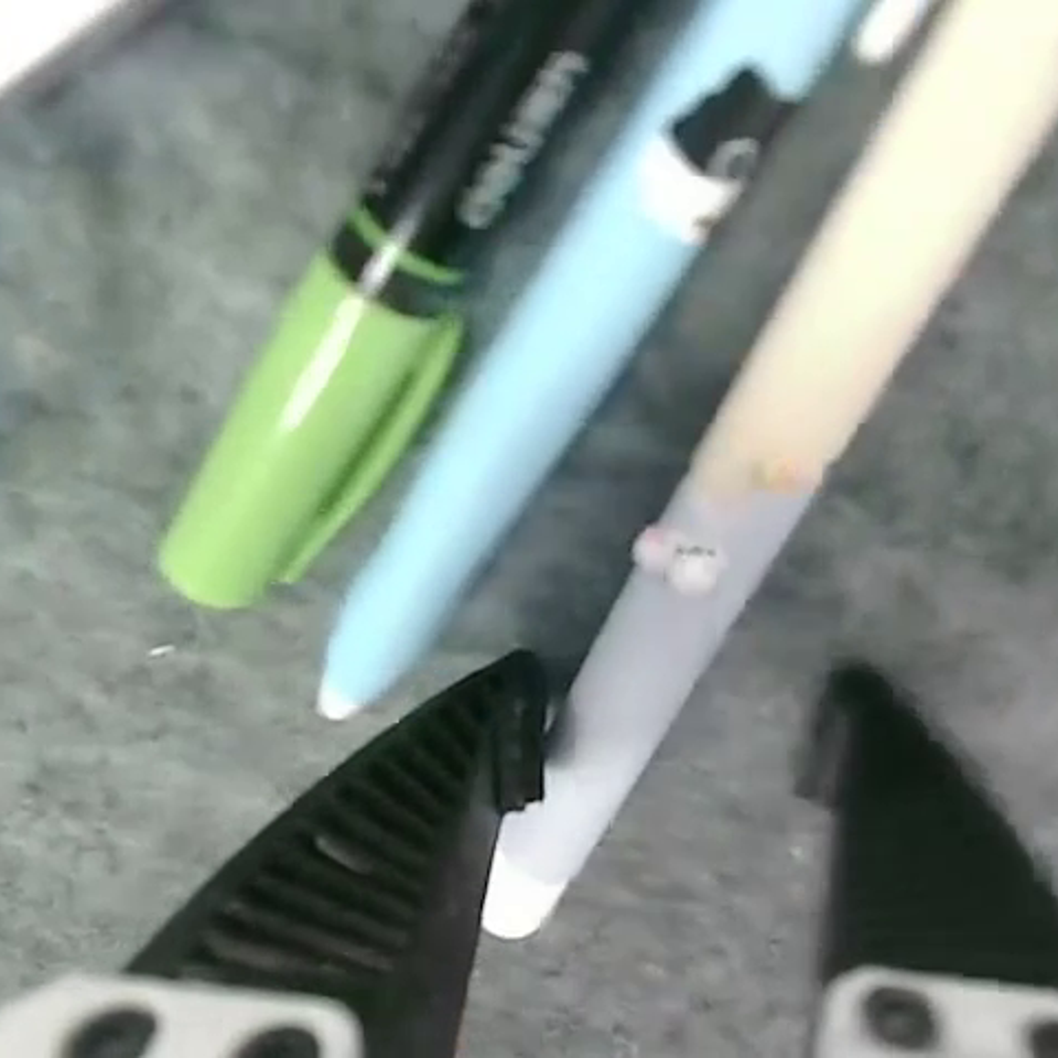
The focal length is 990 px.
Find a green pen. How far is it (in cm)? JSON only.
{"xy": [338, 395], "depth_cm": 9.4}
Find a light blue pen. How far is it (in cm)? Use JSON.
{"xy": [746, 60], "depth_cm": 7.9}
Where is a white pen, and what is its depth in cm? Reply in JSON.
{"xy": [999, 67], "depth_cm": 8.1}
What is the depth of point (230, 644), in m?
0.122
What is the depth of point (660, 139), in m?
0.082
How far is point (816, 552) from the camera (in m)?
0.110
